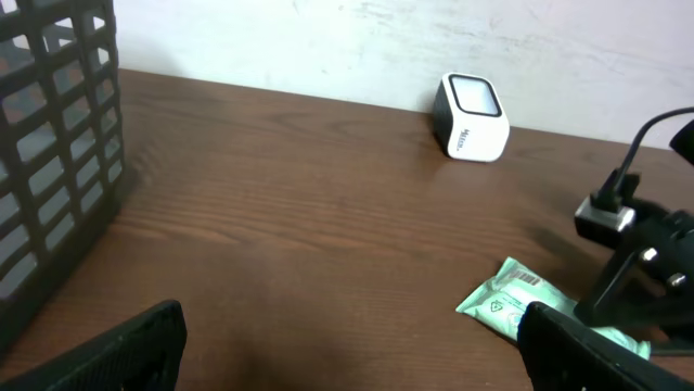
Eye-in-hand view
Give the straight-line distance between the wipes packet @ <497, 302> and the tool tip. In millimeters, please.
Close to 242 millimeters.
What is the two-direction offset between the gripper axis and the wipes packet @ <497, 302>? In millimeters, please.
It's 125 millimeters right and 138 millimeters down.
